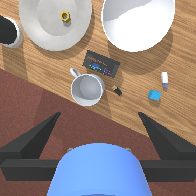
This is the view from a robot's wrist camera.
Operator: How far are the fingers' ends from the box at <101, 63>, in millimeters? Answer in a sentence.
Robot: The box at <101, 63> lies roughly 216 millimeters from the fingertips.
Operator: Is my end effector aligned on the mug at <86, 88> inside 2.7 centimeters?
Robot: no
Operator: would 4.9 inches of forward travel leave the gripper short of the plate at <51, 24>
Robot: yes
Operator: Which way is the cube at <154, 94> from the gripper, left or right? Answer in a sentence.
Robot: Relative to the end effector, the cube at <154, 94> falls on the right.
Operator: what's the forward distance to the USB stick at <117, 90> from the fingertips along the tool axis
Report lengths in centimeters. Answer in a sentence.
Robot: Counting only the direction the gripper points, the USB stick at <117, 90> is ahead of the jaw tips by 22.9 centimeters.
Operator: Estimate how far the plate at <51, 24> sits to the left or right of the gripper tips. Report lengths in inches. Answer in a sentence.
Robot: In the left-right direction, the plate at <51, 24> is displaced from the claw by 6.1 inches left.
